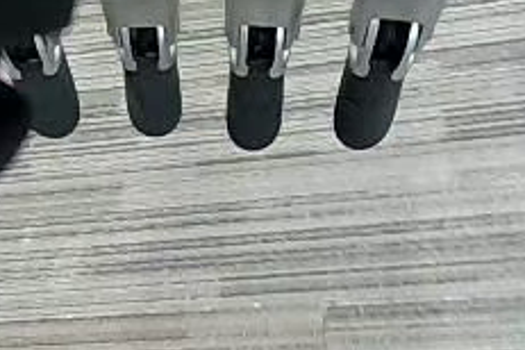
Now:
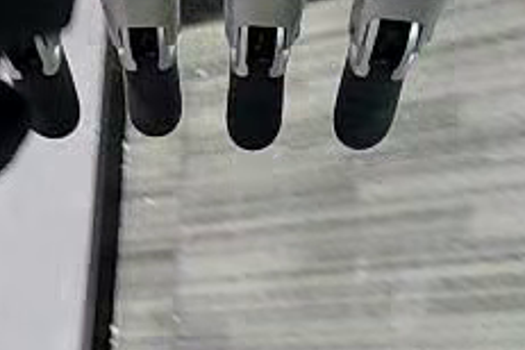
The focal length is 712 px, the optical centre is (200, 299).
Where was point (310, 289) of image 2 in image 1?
out of view
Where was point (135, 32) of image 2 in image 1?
on the gripper
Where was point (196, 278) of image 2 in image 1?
out of view
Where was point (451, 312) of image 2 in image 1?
[96, 273]
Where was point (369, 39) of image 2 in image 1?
on the gripper
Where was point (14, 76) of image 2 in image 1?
on the gripper
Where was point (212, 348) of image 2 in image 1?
out of view
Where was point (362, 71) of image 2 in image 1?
on the gripper
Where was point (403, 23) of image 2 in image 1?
on the gripper
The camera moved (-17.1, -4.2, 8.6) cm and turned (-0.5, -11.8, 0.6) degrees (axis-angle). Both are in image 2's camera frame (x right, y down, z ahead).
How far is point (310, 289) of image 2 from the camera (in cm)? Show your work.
Match in image 1: out of view, so can't triangulate
Depth ≈ 66.4 cm
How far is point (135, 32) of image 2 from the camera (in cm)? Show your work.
Match in image 1: it moves with the camera, so can't triangulate
Depth ≈ 15.7 cm
